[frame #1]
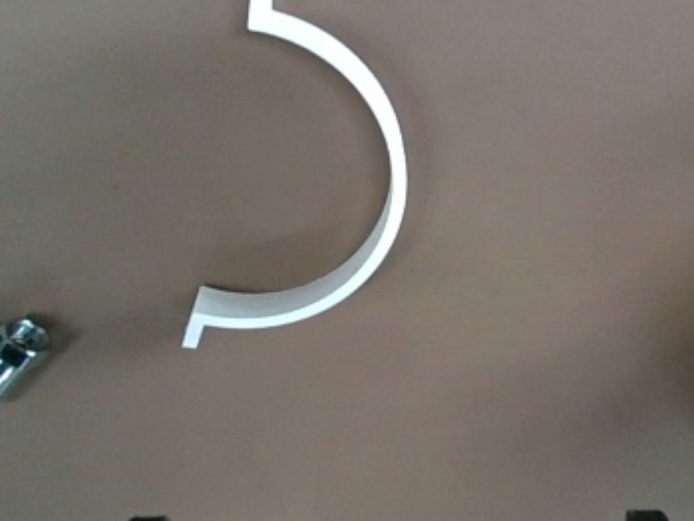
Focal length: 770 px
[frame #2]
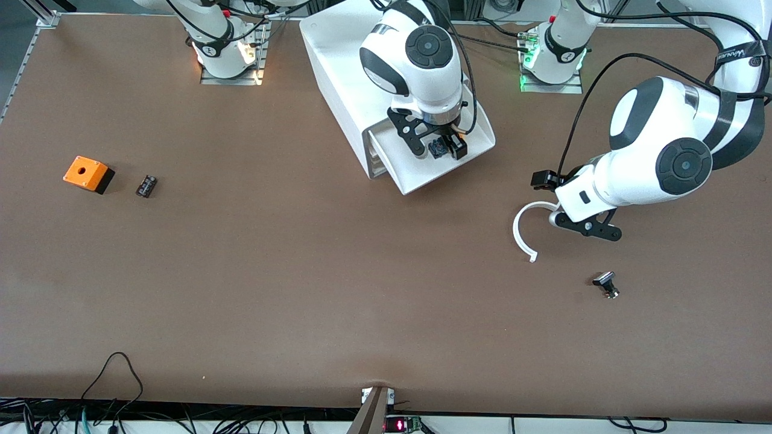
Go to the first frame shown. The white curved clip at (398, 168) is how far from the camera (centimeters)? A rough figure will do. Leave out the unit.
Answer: 38
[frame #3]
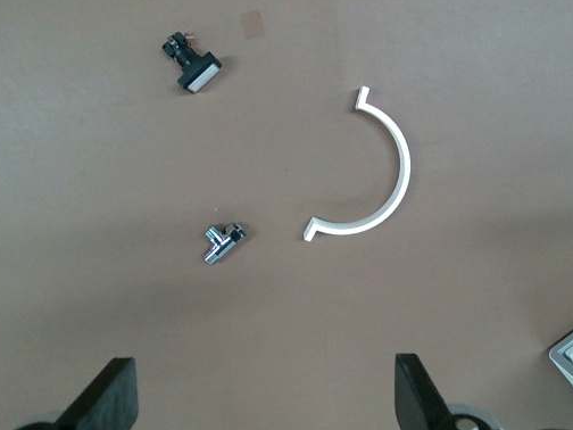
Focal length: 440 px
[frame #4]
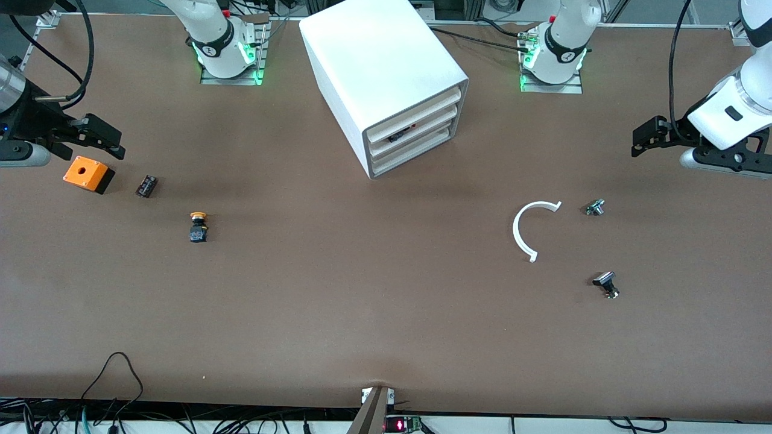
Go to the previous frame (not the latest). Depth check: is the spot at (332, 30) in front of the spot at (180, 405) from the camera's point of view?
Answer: Yes.
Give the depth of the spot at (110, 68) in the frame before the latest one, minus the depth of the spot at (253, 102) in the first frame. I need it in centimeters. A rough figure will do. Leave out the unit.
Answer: 13
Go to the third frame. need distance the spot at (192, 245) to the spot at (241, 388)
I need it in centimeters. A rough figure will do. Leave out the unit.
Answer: 21
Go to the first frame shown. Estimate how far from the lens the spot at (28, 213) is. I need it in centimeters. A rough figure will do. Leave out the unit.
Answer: 41
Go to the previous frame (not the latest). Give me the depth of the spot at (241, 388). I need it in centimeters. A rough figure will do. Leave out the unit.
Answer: 60
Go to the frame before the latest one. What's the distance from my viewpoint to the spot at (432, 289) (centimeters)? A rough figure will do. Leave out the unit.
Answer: 57
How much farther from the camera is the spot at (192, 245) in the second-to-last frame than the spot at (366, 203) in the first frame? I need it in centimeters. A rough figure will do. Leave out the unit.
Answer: 15
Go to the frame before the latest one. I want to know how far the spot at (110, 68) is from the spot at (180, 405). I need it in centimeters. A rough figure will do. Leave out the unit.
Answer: 44
